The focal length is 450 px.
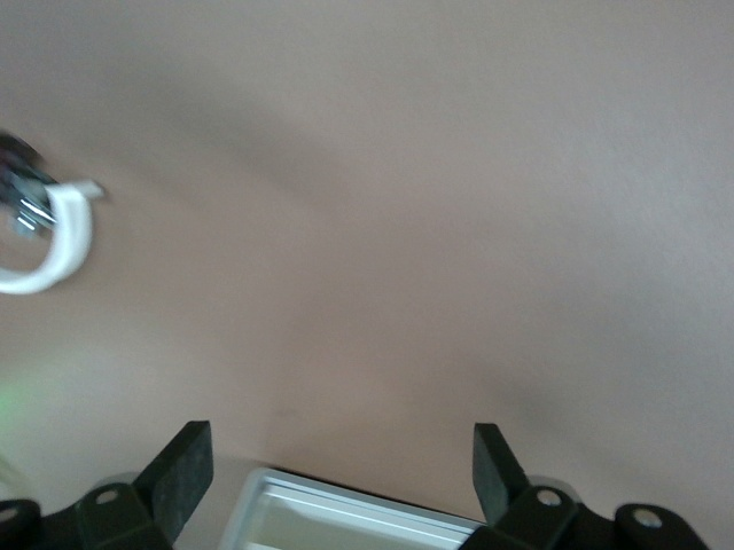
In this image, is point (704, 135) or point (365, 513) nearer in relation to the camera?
point (704, 135)

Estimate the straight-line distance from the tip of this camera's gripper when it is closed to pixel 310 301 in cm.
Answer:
23.8

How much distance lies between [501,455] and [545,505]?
2.5 cm

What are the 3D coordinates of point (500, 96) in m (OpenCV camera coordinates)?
(0.092, -0.129, 0.312)

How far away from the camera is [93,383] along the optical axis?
0.463 metres

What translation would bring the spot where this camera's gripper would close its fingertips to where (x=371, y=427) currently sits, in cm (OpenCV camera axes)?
(1.1, 8.6, 28.0)

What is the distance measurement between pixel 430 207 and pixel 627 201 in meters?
0.147

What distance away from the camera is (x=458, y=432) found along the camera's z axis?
17.09 inches

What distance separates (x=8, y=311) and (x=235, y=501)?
1.025 feet

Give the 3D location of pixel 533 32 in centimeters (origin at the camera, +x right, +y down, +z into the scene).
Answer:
(10.9, -16.5, 29.4)

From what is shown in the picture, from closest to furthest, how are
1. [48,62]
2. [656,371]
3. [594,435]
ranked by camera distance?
[48,62] < [656,371] < [594,435]

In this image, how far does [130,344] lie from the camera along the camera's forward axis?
437mm

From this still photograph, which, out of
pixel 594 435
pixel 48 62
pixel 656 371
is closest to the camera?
pixel 48 62

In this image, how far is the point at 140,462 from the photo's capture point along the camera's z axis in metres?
0.503

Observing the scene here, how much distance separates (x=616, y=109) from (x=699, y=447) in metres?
0.322

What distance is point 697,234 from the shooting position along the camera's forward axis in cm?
33.4

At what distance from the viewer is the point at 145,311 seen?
16.49 inches

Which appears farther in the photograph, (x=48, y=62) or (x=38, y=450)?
(x=38, y=450)

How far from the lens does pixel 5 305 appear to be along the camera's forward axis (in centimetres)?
43.5

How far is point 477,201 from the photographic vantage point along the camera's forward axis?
343mm

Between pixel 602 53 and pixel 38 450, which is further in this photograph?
pixel 38 450

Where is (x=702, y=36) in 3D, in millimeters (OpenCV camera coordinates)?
(213, -157, 284)

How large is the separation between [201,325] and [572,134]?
1.160 feet

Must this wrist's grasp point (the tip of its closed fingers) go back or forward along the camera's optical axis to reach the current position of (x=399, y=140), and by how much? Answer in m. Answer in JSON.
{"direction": "forward", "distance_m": 0.167}

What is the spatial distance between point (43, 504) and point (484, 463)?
0.650 m

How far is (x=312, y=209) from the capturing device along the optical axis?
36.0cm

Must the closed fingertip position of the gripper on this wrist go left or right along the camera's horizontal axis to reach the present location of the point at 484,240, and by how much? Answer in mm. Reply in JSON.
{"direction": "right", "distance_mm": 101}
